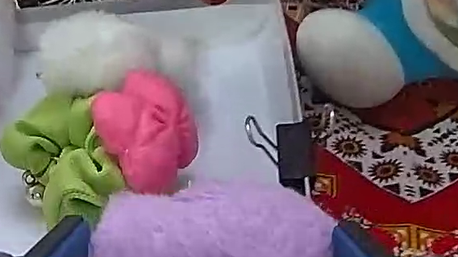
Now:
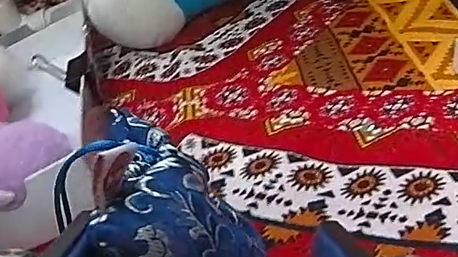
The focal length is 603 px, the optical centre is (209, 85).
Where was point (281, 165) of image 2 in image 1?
out of view
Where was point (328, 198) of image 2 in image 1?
out of view
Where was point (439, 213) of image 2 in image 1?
out of view
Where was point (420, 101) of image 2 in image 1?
out of view
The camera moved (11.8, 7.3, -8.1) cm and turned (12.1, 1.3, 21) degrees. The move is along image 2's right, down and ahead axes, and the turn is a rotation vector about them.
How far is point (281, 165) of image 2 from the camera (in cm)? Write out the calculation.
Match in image 1: out of view, so can't triangulate
Depth by eye ≈ 24.1 cm
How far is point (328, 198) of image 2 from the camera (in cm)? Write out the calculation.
Match in image 1: out of view, so can't triangulate
Depth by eye ≈ 21.7 cm
